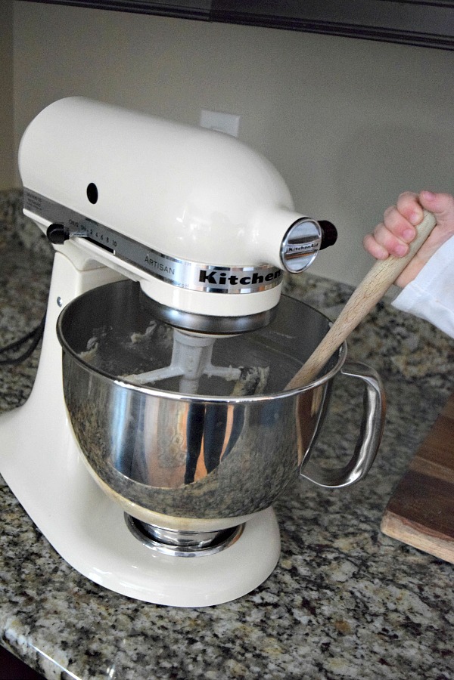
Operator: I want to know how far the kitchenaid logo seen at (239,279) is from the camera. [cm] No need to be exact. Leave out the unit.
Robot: 80
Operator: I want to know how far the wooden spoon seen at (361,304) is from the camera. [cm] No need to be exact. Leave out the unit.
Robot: 86
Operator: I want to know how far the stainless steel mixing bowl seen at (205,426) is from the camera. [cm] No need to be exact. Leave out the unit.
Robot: 81
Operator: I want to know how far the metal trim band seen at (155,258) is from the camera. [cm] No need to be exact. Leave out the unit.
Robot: 82
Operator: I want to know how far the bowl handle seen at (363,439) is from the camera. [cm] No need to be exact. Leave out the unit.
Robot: 95
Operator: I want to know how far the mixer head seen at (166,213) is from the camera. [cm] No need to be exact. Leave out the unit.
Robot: 80
